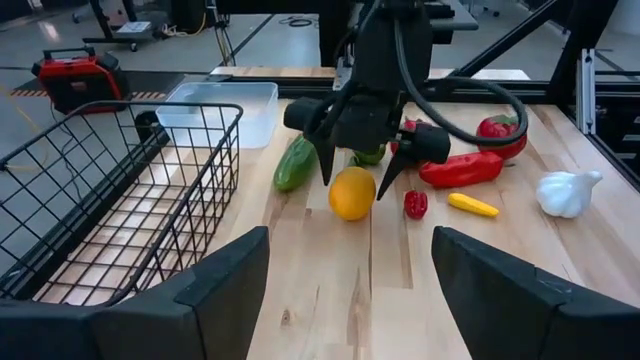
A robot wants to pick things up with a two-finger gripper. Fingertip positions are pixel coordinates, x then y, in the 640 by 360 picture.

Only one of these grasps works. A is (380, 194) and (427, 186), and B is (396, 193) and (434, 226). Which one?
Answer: B

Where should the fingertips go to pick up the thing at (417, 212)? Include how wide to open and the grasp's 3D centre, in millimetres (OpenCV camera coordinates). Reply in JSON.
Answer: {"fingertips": [[395, 205], [434, 213]], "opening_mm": 50, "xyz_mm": [119, 34, 421]}

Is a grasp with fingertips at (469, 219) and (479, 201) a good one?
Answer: Yes

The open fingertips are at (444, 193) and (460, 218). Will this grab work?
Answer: Yes

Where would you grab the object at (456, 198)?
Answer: [[473, 226], [491, 201]]

